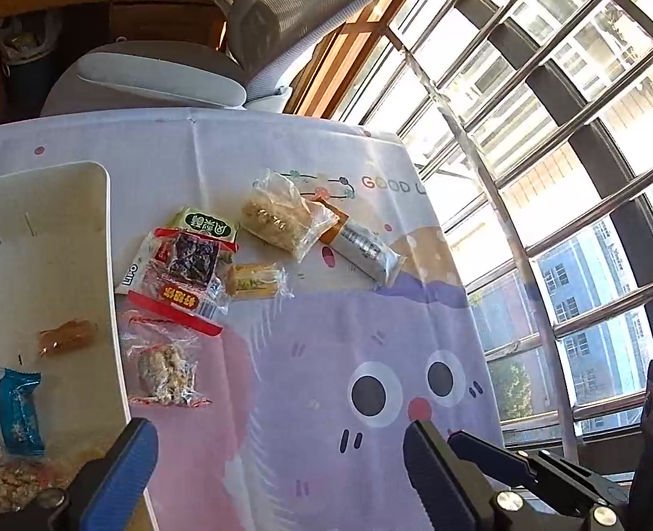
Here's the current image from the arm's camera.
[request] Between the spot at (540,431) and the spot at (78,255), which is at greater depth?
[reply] the spot at (540,431)
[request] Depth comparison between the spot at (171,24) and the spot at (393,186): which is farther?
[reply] the spot at (171,24)
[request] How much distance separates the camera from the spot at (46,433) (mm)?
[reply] about 209 mm
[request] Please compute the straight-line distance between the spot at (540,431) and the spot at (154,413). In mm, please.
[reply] about 519 mm
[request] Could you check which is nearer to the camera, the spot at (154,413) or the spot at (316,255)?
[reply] the spot at (154,413)
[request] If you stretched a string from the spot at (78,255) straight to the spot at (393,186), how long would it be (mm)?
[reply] about 402 mm
